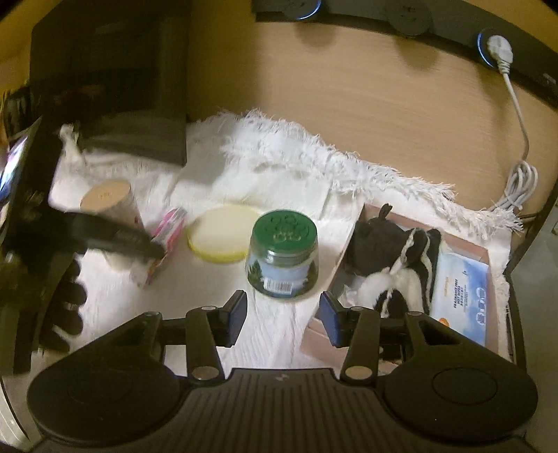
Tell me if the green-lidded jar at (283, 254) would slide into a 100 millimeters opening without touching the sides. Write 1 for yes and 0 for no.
1
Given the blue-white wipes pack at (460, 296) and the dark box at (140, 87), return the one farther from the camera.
dark box
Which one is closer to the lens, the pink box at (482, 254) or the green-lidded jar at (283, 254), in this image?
green-lidded jar
